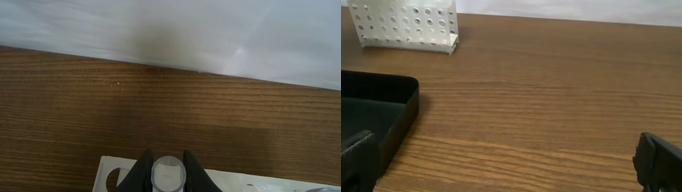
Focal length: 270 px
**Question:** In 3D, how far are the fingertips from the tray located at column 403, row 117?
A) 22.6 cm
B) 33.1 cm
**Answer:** A) 22.6 cm

